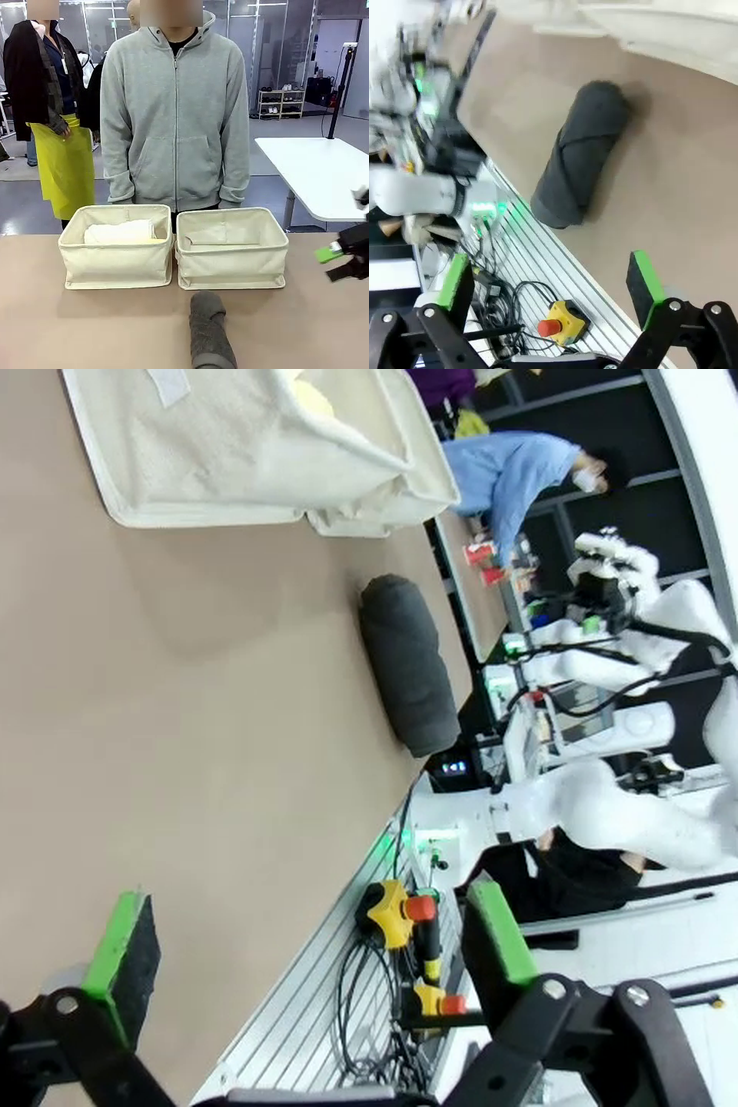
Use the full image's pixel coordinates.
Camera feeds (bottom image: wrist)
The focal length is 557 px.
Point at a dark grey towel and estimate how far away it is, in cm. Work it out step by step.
Position in the image: (411, 663)
Endpoints: (381, 577), (436, 751)
Size in the image = √((436 - 381)² + (751 - 577)²) = 182 px
Physical size ≈ 21.0 cm
Depth = focal length × physical size / size in the image = 557 × 21.0 / 182 = 64.3 cm
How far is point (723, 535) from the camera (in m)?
3.043
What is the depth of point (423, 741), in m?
0.634
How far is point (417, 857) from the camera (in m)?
0.990
